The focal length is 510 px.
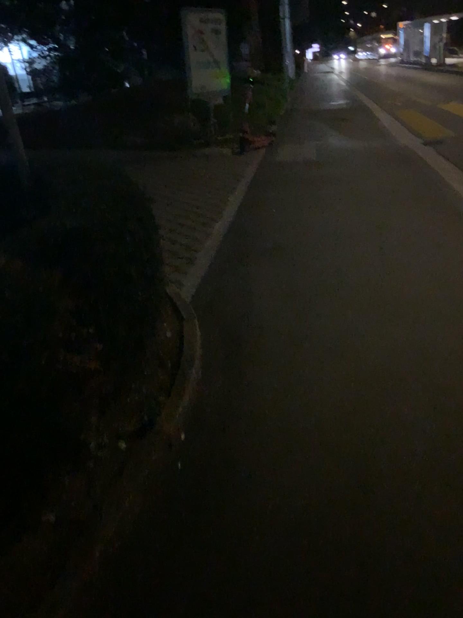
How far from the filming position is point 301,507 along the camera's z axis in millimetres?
1817

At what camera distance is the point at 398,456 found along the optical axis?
2012mm

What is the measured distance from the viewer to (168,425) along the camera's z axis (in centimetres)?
215

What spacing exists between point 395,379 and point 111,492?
1433 millimetres

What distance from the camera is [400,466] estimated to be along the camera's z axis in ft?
6.44

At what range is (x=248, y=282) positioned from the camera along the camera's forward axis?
372cm

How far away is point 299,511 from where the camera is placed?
1798 mm

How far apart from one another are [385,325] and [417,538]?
1509 mm

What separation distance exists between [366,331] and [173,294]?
1.33 metres

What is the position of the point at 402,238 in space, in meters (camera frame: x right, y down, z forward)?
(1.46, -0.53, 4.35)

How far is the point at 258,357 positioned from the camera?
2.77m

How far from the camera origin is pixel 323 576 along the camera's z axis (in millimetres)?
1564

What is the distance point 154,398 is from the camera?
7.73 ft

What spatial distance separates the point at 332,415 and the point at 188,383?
0.71 m

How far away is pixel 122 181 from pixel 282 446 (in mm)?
1573

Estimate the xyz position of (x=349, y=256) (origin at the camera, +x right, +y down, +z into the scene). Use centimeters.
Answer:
(95, -37, 408)

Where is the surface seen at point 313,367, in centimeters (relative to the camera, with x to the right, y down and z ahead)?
(43, 33, 265)
